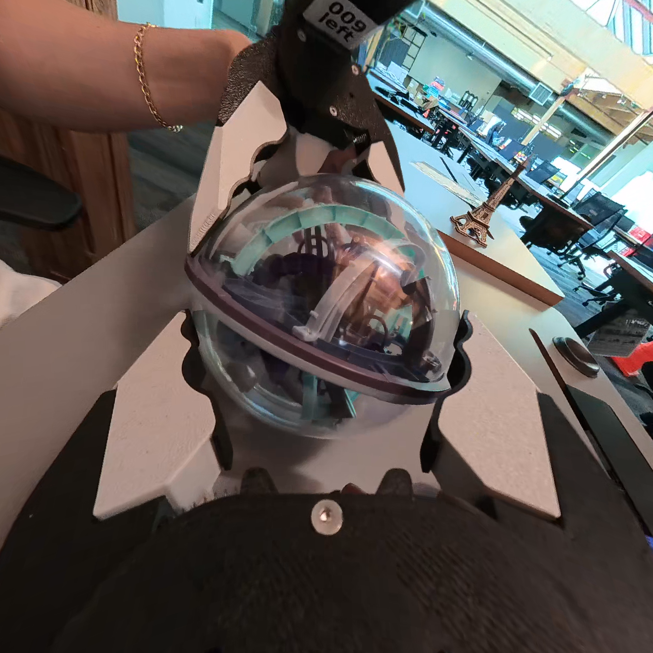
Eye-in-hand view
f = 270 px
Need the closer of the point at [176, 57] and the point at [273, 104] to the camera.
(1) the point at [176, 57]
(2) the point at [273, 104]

(2) the point at [273, 104]

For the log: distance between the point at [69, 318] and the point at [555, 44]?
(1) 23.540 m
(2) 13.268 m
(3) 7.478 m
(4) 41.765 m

(3) 7.478 m

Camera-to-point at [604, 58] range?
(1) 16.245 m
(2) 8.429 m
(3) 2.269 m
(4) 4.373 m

(4) 4.373 m

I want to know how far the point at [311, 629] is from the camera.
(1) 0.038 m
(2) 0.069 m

(1) 0.038 m

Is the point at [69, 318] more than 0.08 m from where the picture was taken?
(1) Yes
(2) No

(1) Yes

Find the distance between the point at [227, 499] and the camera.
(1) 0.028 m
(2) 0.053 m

(2) 0.053 m

